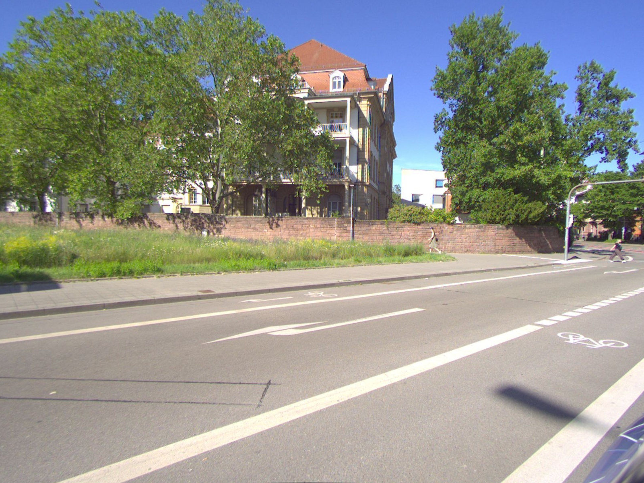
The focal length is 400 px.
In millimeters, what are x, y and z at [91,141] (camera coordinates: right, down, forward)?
(-20930, -8797, 35756)

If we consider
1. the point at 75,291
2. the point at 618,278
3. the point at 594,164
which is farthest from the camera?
the point at 594,164

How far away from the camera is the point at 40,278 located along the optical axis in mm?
9733

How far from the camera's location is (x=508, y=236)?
3264 centimetres

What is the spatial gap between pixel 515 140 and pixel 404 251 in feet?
57.1

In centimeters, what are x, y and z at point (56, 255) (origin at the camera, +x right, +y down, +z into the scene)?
(-773, 39, 1146)

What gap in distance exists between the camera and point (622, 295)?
1105cm

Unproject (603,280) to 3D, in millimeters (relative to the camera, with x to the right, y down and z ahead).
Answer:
(10115, 1357, 14619)

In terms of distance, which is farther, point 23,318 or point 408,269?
point 408,269

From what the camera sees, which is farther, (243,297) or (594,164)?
(594,164)

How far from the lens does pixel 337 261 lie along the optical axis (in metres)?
16.7

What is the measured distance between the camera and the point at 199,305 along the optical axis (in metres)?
8.39

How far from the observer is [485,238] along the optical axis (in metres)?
31.8

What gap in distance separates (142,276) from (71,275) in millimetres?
1712

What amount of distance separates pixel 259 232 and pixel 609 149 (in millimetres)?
28106

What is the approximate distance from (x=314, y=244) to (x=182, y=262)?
6565 mm

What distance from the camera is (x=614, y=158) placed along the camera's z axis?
3009 centimetres

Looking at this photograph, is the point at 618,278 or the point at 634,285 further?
the point at 618,278

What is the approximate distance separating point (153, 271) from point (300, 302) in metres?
5.12

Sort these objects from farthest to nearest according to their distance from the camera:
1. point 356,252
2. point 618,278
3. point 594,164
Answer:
point 594,164
point 356,252
point 618,278

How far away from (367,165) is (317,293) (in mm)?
33246

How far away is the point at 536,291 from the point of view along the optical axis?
37.7 feet

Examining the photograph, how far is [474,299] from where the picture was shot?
9.88m
